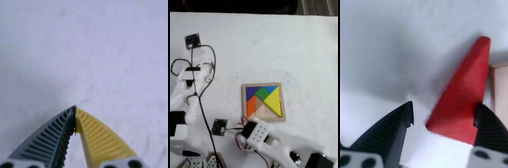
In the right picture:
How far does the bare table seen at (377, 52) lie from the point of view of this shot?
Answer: The depth is 0.10m.
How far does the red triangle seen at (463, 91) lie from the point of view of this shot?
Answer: The depth is 0.11m.
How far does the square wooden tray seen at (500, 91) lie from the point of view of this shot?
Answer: The depth is 0.11m.
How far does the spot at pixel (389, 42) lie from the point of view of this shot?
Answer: The depth is 0.10m.
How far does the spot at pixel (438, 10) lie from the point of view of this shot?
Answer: The depth is 0.09m.
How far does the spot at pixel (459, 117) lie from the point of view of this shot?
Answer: The depth is 0.12m.
